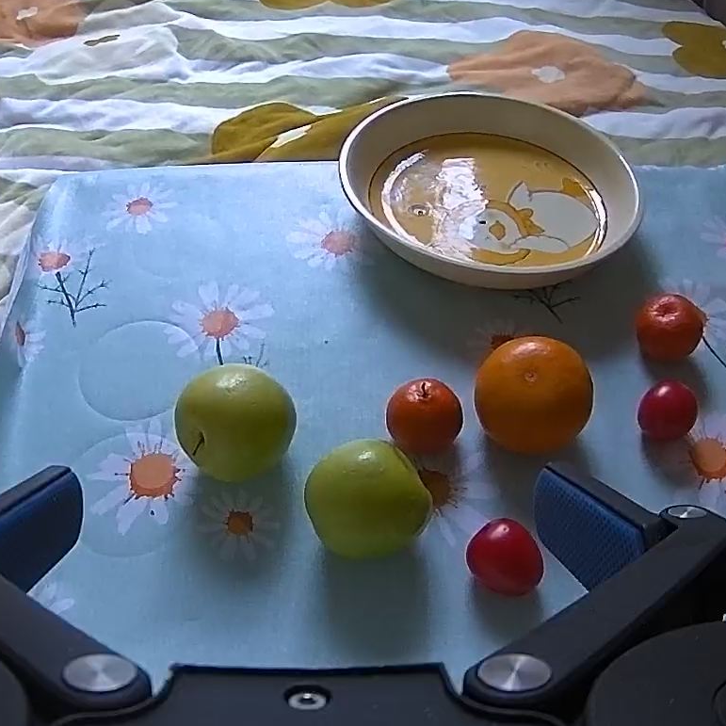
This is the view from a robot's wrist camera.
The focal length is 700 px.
If the small red fruit at 505,556 tows the green apple behind it, which way is the pair heading in the image, left or right?
a) left
b) right
b
Between the small red fruit at 505,556 and the green apple, which would min() with key set to pixel x return, the green apple or the small red fruit at 505,556?
a) the green apple
b) the small red fruit
a
